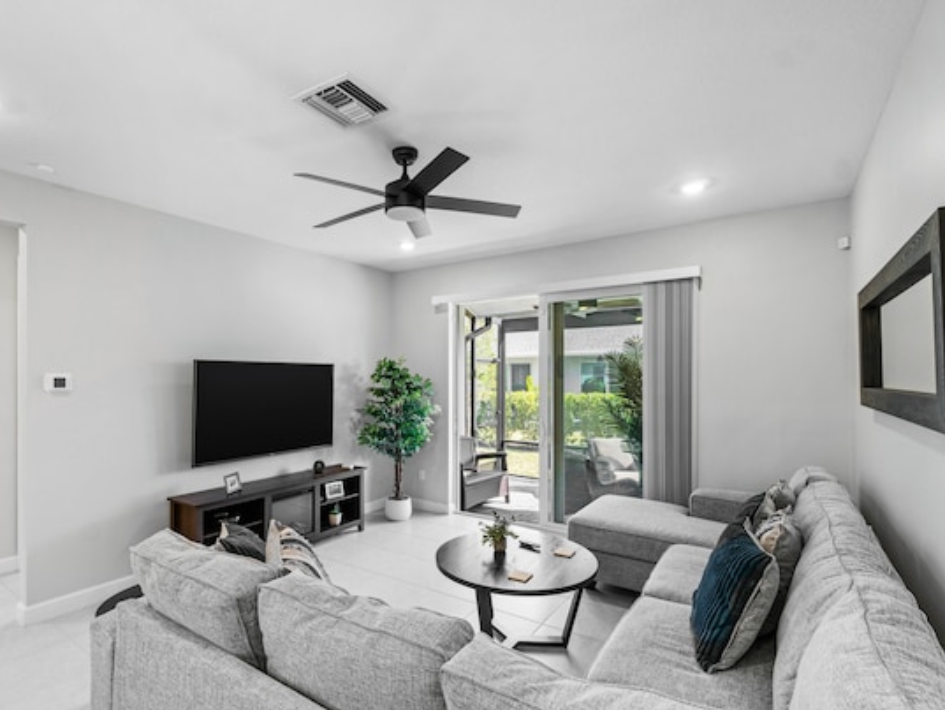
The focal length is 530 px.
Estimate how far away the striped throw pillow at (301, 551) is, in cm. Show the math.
Edge pixels: (264, 559), (331, 580)
Actual size ~ 24.7 cm
Size in pixels = sqrt((331 - 264)**2 + (580 - 559)**2) = 70 px
Distance = focal length * actual size / size in pixels = 530 * 24.7 / 70 = 187.0 cm
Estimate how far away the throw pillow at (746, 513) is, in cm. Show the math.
Edge pixels: (766, 492), (718, 540)
Actual size ~ 35.0 cm
Size in pixels = sqrt((766 - 718)**2 + (540 - 492)**2) = 68 px
Distance = focal length * actual size / size in pixels = 530 * 35.0 / 68 = 272.8 cm
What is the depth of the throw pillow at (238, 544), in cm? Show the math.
Edge pixels: (219, 534), (265, 546)
Actual size ~ 17.1 cm
Size in pixels = sqrt((265 - 219)**2 + (546 - 534)**2) = 48 px
Distance = focal length * actual size / size in pixels = 530 * 17.1 / 48 = 188.8 cm
